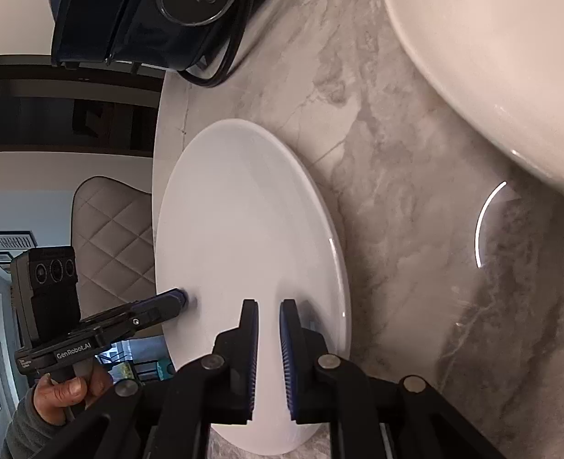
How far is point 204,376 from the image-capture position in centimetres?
7.0

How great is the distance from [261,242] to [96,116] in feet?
9.23

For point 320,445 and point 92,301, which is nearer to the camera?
point 320,445

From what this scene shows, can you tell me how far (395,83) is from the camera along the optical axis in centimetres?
10.5

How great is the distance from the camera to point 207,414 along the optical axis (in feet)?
0.20

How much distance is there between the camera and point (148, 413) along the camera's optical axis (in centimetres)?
5.9

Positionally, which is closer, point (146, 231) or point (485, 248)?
point (485, 248)

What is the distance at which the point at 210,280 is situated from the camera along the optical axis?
0.21 meters

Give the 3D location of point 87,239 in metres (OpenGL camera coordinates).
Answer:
(-0.558, -0.026, -0.669)

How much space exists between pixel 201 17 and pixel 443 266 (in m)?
0.24

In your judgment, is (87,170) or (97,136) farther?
(97,136)

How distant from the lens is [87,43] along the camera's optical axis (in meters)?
0.16

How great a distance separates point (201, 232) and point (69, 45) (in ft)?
0.71

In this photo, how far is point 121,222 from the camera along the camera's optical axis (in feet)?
2.37

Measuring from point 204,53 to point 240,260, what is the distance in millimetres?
204

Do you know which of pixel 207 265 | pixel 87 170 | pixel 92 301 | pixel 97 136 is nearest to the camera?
pixel 207 265

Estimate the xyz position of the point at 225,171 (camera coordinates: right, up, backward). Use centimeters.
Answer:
(-3.9, 4.0, -19.0)

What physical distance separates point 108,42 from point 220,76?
11.1cm

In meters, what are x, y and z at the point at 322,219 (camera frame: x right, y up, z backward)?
(0.016, 0.004, -0.109)

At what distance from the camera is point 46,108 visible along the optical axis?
5.035ft

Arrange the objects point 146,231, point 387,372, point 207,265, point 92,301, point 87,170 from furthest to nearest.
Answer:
point 87,170 → point 146,231 → point 92,301 → point 207,265 → point 387,372

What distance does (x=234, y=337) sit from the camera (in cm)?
9.7

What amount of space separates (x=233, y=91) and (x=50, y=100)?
251.0cm
